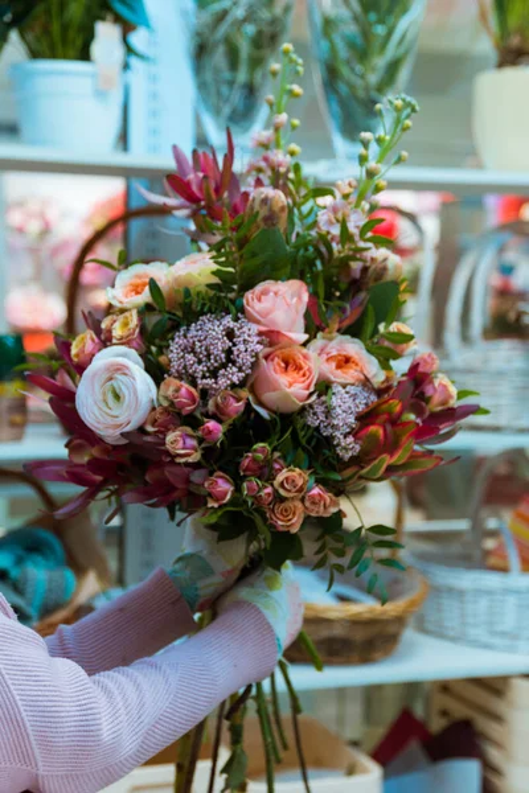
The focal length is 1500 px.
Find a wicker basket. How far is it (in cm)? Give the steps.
Location: (363, 624)
Edges: (290, 660), (427, 590)
Apparent span = sqrt((427 - 290)**2 + (660 - 590)**2) = 154 px
Actual span ~ 25.6 cm
Distance from the camera = focal length * actual span / apparent span = 1500 * 25.6 / 154 = 249.4 cm
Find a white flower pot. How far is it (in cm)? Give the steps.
Location: (66, 106)
Edges: (12, 78), (119, 131)
Apparent span = sqrt((119 - 12)**2 + (131 - 78)**2) = 119 px
Actual span ~ 19.5 cm
Distance from the camera = focal length * actual span / apparent span = 1500 * 19.5 / 119 = 245.8 cm
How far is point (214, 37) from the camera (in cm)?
248.2
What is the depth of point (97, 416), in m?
1.68
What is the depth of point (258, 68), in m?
2.51
